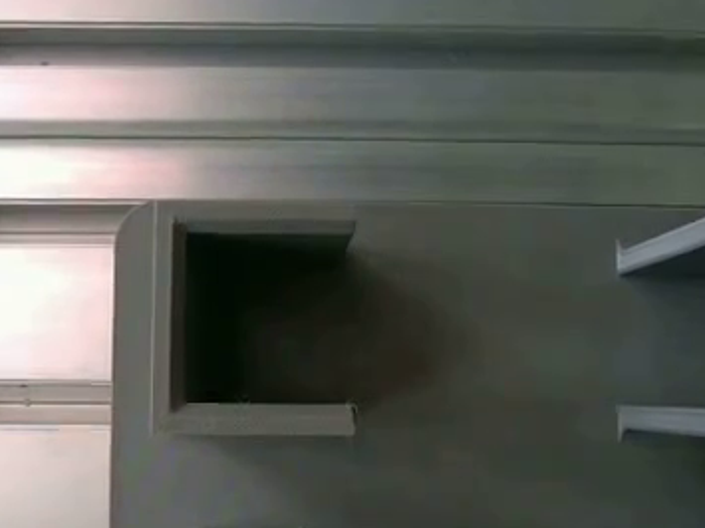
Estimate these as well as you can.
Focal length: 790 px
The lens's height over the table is 174mm.
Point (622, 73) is 0mm above the table.
